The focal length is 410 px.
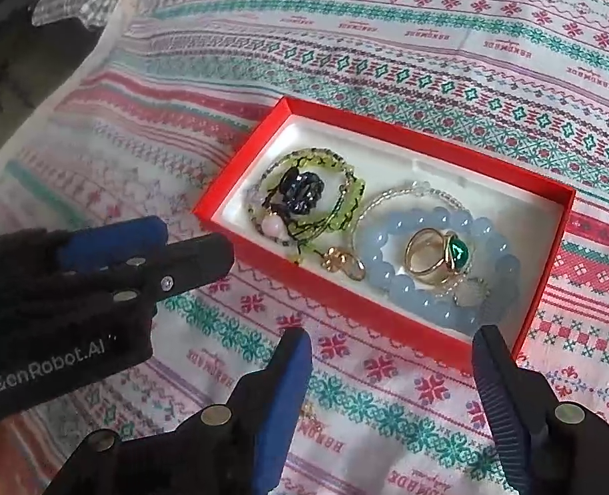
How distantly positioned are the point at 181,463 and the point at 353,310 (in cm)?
14.1

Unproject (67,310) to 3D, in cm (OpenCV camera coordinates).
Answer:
(-6.1, 1.6, 9.2)

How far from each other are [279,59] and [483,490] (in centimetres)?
33.5

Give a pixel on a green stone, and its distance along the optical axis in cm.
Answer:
(458, 257), 17.7 cm

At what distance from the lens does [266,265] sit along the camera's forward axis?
22.7cm

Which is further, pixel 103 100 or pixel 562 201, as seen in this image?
pixel 103 100

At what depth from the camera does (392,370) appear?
19.9cm

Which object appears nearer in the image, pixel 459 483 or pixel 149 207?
pixel 459 483

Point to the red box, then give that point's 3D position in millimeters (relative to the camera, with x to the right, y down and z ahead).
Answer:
[365,307], at (27, 27, 181)

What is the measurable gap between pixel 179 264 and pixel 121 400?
0.484 ft

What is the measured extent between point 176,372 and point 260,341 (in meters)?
0.061

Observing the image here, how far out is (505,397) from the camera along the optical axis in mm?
77

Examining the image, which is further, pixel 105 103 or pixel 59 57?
pixel 59 57

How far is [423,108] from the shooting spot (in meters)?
0.259

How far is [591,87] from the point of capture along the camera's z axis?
0.768 ft

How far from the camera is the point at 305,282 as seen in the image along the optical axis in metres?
0.204

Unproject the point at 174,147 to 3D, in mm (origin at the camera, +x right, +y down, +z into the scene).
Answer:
(-106, -77, 312)

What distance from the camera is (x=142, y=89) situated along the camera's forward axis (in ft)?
1.270

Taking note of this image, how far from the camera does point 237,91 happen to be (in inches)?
12.78
